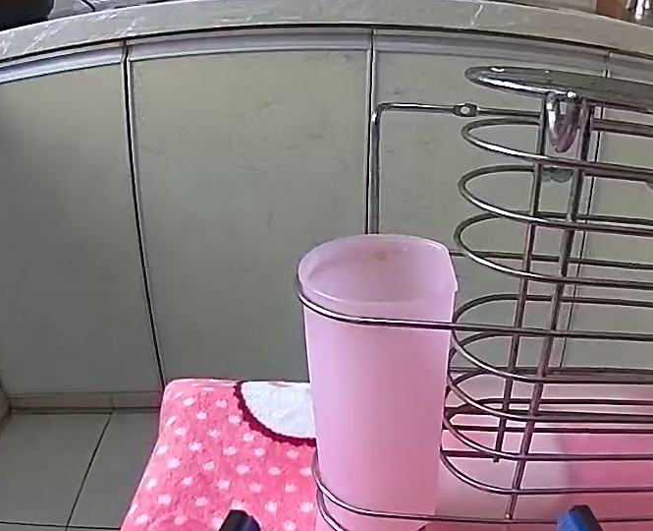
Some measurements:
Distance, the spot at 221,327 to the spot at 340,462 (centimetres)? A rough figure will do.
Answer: 90 cm
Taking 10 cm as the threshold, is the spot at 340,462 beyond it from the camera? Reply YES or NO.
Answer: YES
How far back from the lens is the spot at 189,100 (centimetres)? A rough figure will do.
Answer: 95 cm
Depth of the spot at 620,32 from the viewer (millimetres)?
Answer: 892 mm
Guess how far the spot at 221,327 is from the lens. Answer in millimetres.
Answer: 1118 mm
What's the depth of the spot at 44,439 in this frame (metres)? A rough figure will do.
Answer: 1.13 m
